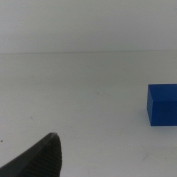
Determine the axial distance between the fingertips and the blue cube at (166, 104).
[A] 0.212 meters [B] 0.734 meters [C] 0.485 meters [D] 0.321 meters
[A] 0.212 meters
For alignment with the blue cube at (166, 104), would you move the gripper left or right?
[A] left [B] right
[B] right
